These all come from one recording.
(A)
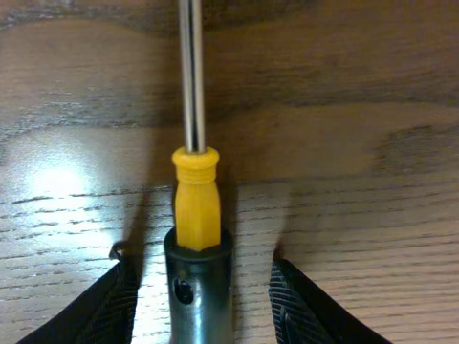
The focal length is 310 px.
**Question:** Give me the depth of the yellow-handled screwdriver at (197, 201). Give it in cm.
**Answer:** 7.2 cm

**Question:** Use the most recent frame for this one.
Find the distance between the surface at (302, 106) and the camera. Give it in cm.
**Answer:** 7.8 cm

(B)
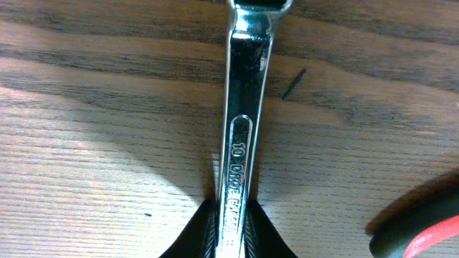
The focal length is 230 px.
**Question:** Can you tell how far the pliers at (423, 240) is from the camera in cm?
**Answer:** 9.0 cm

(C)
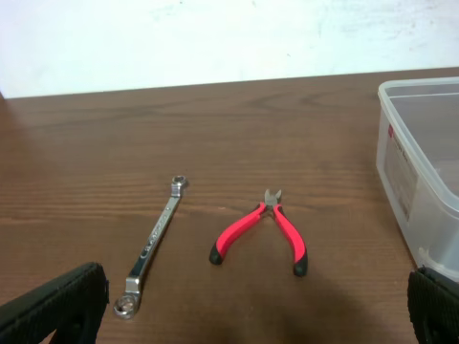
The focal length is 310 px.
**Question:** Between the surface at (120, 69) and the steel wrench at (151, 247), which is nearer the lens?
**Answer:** the steel wrench at (151, 247)

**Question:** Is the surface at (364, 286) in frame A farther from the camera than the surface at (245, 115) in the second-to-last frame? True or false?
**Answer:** true

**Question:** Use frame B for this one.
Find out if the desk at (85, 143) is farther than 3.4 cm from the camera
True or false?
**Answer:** true

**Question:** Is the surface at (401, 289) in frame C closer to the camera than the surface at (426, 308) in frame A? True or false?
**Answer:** false

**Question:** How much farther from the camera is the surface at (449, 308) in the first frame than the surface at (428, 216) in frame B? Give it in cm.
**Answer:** 2.3 cm

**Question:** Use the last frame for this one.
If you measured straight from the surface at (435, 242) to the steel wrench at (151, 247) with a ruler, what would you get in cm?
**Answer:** 24.5 cm

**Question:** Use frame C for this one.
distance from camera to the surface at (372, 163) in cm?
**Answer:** 36.7 cm

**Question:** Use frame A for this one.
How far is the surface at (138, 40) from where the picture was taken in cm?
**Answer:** 6.7 cm

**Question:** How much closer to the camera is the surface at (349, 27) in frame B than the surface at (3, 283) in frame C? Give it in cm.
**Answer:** 25.0 cm

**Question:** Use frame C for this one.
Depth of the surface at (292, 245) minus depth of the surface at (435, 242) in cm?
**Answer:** 6.3 cm

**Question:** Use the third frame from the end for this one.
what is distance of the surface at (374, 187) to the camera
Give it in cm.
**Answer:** 8.9 cm

